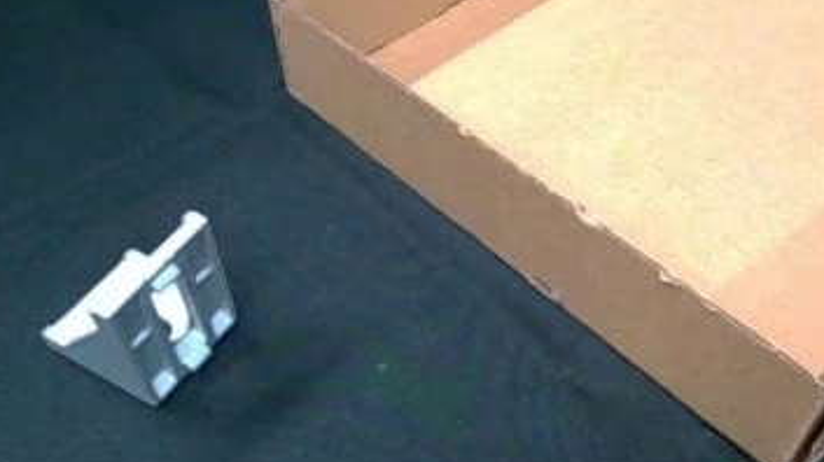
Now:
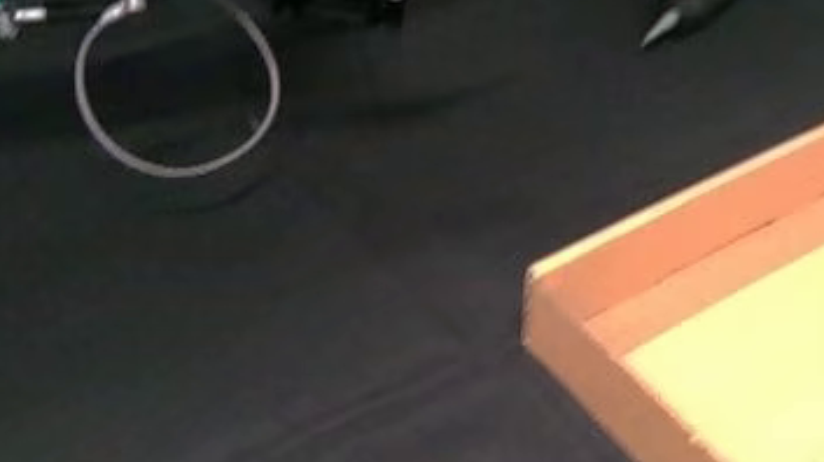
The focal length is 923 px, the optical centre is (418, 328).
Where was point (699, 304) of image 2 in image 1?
[487, 28]
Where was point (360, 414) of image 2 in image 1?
[97, 190]
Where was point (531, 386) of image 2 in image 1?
[297, 134]
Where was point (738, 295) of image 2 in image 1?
[532, 14]
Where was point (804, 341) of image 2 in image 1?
[606, 51]
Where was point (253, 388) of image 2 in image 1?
out of view
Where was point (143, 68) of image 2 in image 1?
out of view
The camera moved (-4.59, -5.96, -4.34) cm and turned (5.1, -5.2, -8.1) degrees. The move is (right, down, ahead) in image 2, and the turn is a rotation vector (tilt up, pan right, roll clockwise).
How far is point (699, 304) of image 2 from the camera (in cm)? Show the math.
Same point in image 1: (487, 28)
Lens distortion: small
Without the rotation = (487, 28) rotated by (-5.1, 5.2, 8.1) degrees = (605, 131)
Shift in y = 131 - 304 = -173 px
Pixels from centre = 131 - 328 = -197 px
Depth = (focal length × move down - pixels from centre × move ahead) / shift = (923 × (-5.96) - (-197) × (-4.34)) / (-173) = (-5501.08 - 854.98) / (-173) = -6356.06 / (-173) = 36.7 cm
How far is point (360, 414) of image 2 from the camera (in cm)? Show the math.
Same point in image 1: (97, 190)
Lens distortion: small
Without the rotation = (97, 190) rotated by (-5.1, 5.2, 8.1) degrees = (207, 239)
Shift in y = 239 - 414 = -175 px
Pixels from centre = 239 - 328 = -89 px
Depth = (focal length × move down - pixels from centre × move ahead) / shift = (923 × (-5.96) - (-89) × (-4.34)) / (-175) = (-5501.08 - 386.26) / (-175) = -5887.34 / (-175) = 33.6 cm
